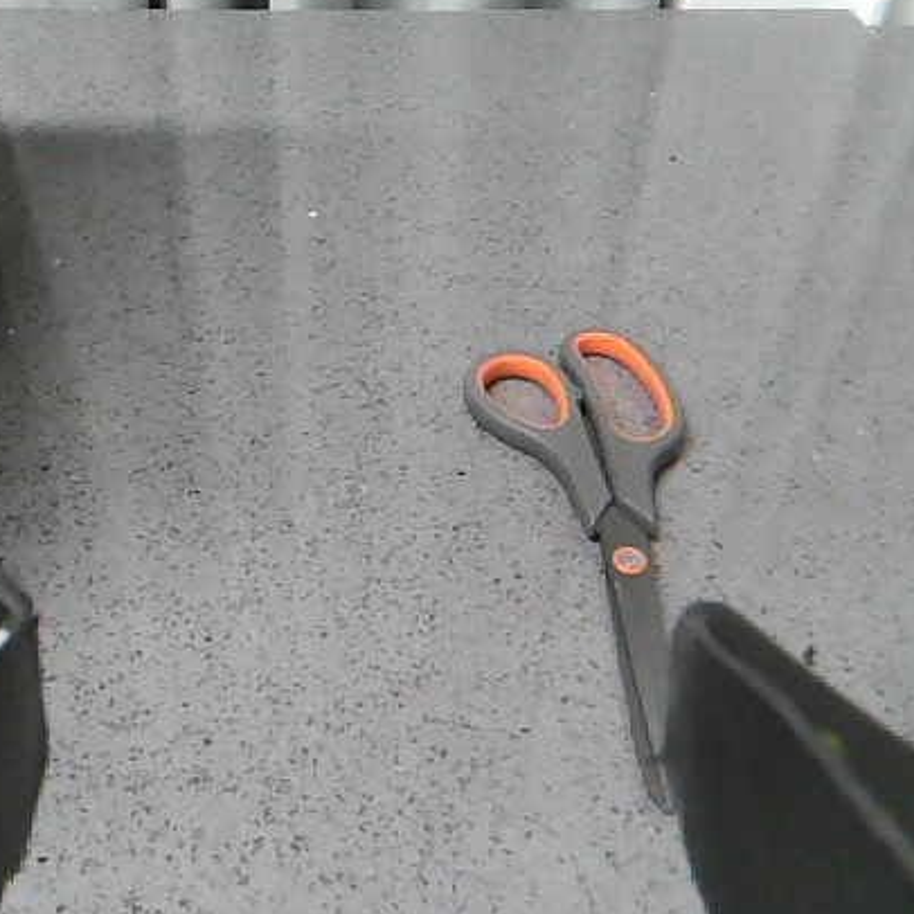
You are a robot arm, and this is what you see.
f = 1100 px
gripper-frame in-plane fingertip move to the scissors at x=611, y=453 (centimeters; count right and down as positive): (8.7, 9.1)
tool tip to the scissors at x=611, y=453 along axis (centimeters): 25.3
